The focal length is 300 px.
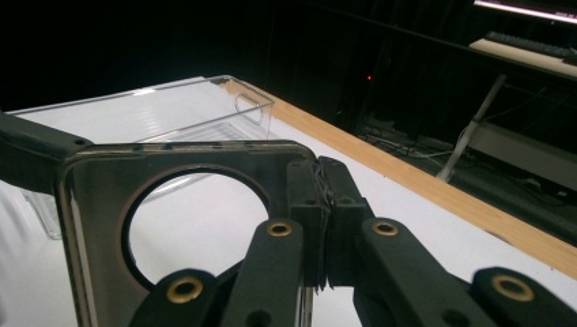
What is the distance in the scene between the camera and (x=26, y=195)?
10.68 inches

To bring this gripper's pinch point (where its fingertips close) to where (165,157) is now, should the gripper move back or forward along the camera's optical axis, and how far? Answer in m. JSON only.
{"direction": "back", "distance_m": 0.023}

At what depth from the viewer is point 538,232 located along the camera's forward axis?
38.4 cm

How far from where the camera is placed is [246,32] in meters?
1.265

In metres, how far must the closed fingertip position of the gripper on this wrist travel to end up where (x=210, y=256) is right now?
0.179

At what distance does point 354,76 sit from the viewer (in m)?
1.476

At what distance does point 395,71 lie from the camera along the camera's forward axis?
1.876 meters

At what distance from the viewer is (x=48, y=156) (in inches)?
3.36

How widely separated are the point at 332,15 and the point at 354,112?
0.609 metres

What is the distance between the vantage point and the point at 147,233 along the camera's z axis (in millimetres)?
267

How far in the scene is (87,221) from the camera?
0.296ft

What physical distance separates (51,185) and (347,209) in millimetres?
90

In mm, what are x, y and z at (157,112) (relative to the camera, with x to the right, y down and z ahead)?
(-200, -80, 454)

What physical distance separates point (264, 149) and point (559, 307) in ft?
0.246

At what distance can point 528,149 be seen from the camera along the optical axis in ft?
4.338

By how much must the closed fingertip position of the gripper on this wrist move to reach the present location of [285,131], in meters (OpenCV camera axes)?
(-0.012, -0.059, 0.346)

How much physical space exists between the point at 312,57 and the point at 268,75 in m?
0.241

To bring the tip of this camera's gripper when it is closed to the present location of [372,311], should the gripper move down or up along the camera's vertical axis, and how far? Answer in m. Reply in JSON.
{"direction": "down", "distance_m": 0.026}

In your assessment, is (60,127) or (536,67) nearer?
(60,127)

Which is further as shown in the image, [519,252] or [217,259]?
[519,252]

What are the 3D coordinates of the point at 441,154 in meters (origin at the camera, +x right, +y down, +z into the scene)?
(0.960, -0.061, 1.827)

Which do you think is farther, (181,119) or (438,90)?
(438,90)

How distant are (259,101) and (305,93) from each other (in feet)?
4.184

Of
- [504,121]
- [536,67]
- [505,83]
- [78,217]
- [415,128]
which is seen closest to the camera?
[78,217]

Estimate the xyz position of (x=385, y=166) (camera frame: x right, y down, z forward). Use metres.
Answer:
(0.152, 0.004, 0.455)

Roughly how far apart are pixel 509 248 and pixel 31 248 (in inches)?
18.22

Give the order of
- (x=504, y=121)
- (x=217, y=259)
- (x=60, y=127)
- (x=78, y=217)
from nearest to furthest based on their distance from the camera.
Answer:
(x=78, y=217) → (x=217, y=259) → (x=60, y=127) → (x=504, y=121)
